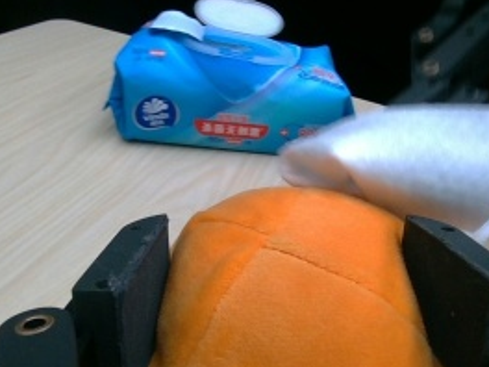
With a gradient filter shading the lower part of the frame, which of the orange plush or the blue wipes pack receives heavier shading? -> the orange plush
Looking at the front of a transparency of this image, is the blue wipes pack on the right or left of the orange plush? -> left
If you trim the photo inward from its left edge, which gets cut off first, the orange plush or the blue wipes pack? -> the blue wipes pack
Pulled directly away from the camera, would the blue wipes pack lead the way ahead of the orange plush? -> yes
